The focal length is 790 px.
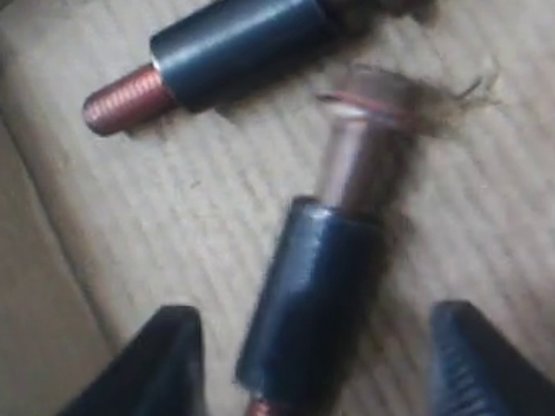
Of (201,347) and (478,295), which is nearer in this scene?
(201,347)

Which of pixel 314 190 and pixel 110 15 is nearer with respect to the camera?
pixel 314 190

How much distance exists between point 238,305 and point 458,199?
49 mm

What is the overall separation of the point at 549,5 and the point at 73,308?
112 mm

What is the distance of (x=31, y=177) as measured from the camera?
0.584 feet

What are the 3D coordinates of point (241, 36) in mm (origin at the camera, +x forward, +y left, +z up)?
(142, 7, 31)

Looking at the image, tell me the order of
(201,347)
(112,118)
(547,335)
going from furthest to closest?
(112,118) → (547,335) → (201,347)

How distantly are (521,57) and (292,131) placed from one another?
0.046 meters

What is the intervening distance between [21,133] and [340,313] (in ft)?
0.278

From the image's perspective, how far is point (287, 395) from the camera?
0.145m

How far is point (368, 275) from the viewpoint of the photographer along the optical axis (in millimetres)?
147

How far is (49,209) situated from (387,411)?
84mm

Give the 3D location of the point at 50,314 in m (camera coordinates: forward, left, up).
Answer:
(0.163, 0.045, -0.021)

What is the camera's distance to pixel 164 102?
0.154 m

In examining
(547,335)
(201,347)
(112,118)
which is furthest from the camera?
(112,118)

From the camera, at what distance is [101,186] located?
0.172 m

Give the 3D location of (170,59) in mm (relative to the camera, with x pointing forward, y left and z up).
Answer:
(148, 20, 28)

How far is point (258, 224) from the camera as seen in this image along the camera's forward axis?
15.9cm

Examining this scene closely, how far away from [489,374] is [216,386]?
3.16 inches

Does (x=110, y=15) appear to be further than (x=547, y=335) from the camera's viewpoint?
Yes

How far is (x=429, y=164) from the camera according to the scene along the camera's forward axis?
0.147 metres

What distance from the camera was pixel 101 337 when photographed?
0.172 m

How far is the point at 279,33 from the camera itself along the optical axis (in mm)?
140
